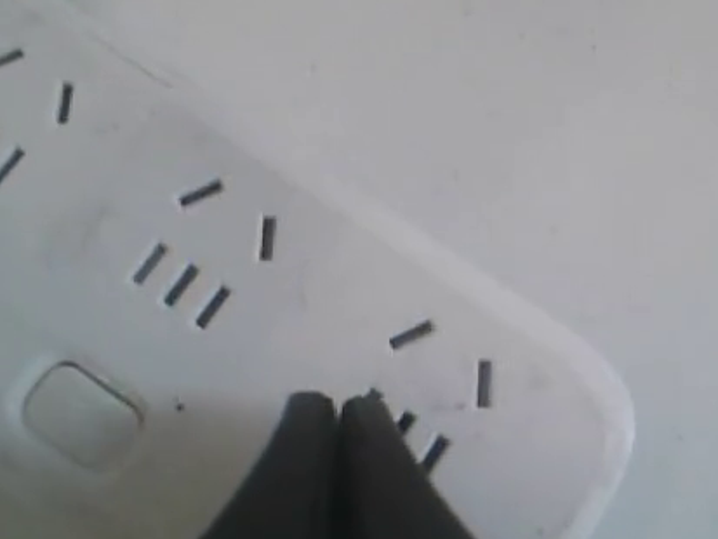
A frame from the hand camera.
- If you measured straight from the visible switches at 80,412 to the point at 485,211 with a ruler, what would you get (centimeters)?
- Around 8.4 centimetres, point to point.
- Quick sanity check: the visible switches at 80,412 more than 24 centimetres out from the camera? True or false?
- false
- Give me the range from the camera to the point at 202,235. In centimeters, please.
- About 16.0 centimetres from the camera.
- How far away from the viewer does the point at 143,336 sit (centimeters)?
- Approximately 15.5 centimetres.
